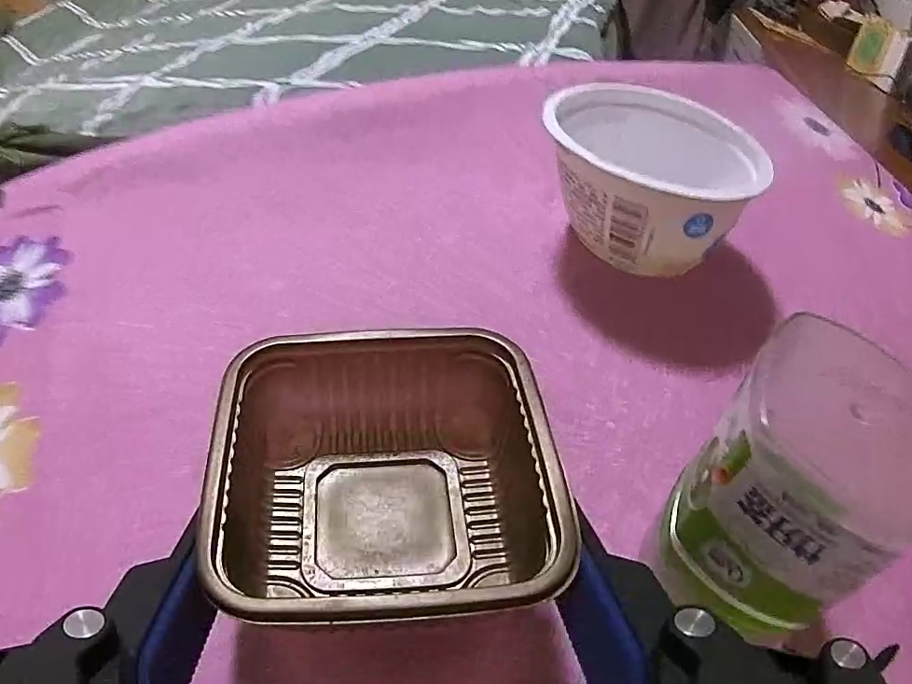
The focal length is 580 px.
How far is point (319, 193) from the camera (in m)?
0.231
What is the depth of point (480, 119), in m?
0.266
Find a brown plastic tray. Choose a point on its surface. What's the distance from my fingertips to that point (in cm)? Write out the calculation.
Where the fingertips would meet: at (377, 518), depth ≈ 13.1 cm
Brown plastic tray: at (377, 450), depth ≈ 13.0 cm
Forward = object depth - fingertip depth = 13.0 - 13.1 = -0.1 cm
Right of the fingertips ≈ 0.0 cm
Down from the fingertips ≈ -1.6 cm
Straight-line distance = √(forward² + right² + down²) = √((-0.1)² + 0.0² + (-1.6)²) = 1.6 cm
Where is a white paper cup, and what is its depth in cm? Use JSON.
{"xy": [626, 146], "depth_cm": 20.3}
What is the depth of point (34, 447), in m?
0.159
